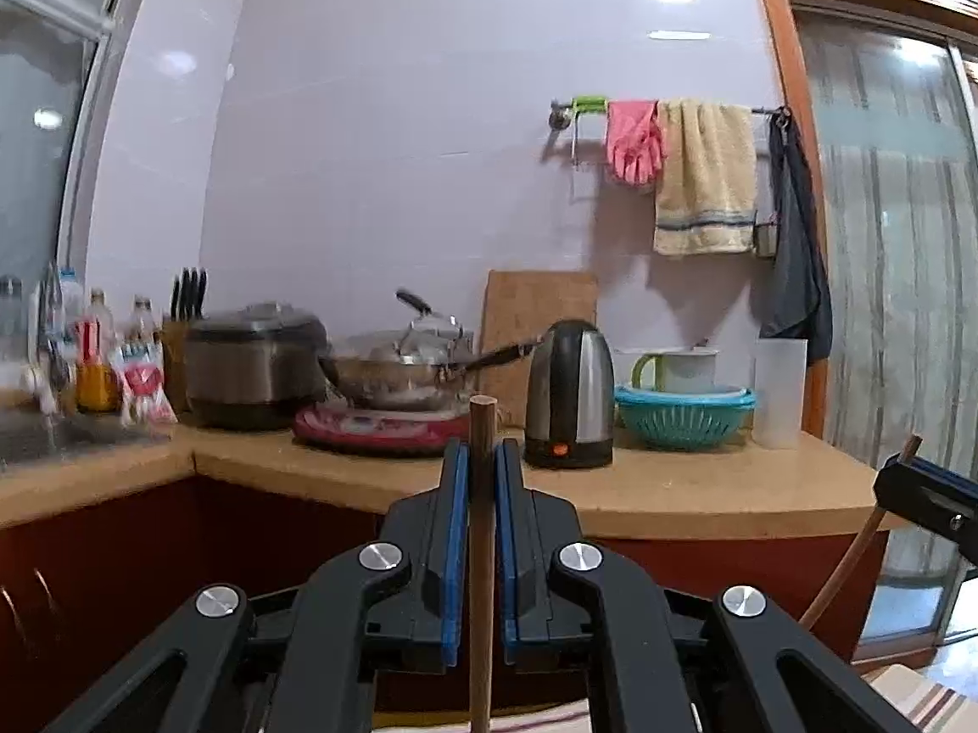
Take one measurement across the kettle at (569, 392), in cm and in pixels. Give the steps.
Actual span ≈ 13.4 cm
Edges: (528, 392), (613, 394)
Span in pixels = sqrt((613 - 528)^2 + (394 - 392)^2) = 85 px
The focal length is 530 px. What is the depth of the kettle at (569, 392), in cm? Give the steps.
Depth = focal length * actual span / span in pixels = 530 * 13.4 / 85 = 83.6 cm
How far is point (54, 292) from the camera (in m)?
0.83
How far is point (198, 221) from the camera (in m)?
1.45
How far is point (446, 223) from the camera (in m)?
1.27
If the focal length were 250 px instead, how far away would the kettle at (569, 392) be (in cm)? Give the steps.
Depth = focal length * actual span / span in pixels = 250 * 13.4 / 85 = 39.4 cm
